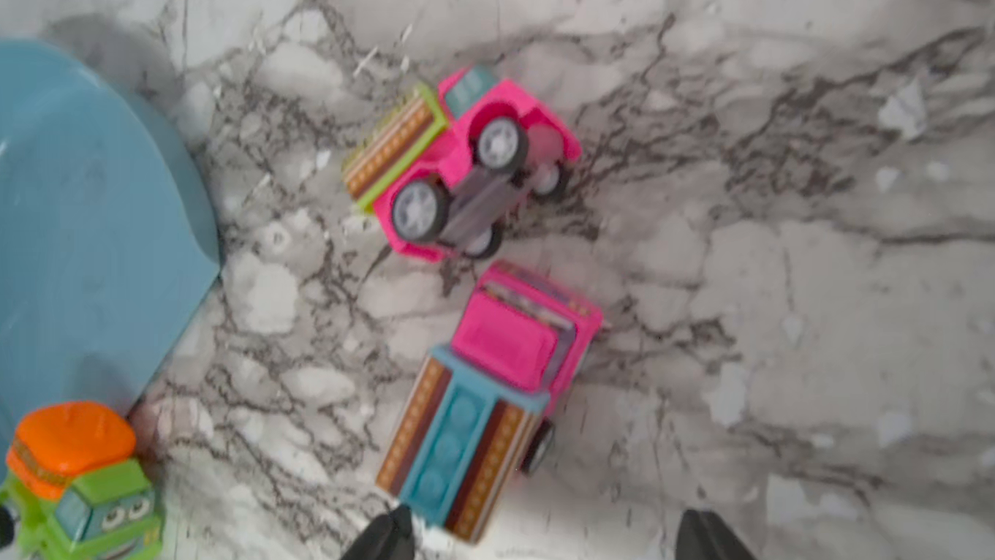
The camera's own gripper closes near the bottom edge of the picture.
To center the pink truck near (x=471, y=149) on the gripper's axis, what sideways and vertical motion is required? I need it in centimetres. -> 1.3 cm left, 6.3 cm up
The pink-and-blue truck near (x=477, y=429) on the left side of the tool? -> yes
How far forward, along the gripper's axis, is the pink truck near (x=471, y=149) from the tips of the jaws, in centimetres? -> 3.8 cm
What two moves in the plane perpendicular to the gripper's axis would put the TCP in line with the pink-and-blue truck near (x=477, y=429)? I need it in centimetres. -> 1.1 cm left, 2.1 cm up
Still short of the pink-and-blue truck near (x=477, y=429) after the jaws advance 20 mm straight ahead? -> no
